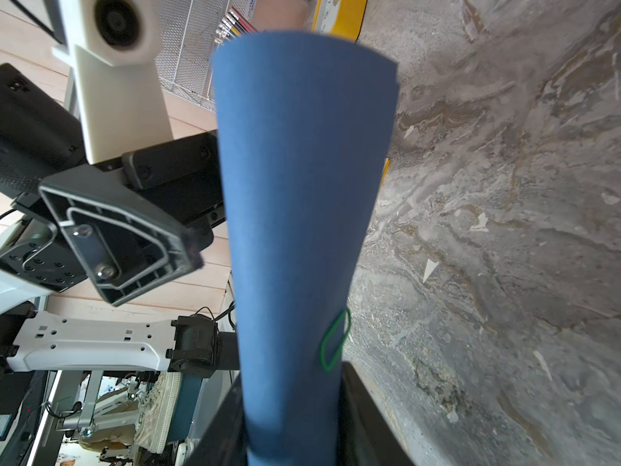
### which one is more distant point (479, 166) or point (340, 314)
Point (479, 166).

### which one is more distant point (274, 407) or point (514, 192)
Point (514, 192).

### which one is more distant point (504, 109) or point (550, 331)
Point (504, 109).

